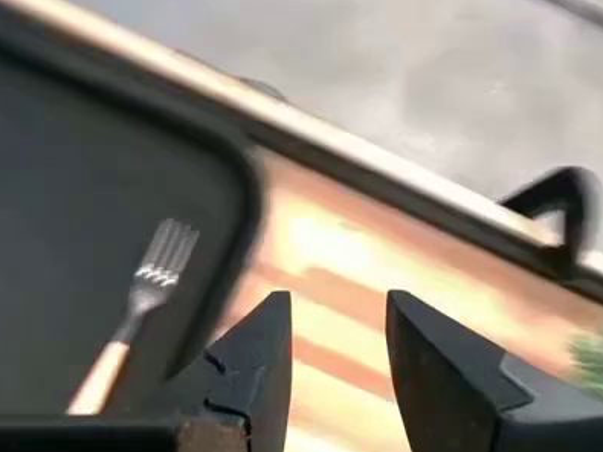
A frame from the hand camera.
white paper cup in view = no
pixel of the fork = [139, 313]
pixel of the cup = no cup in view
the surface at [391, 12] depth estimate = 158 cm
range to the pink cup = can't see any pink cup
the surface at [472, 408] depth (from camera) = 7 cm
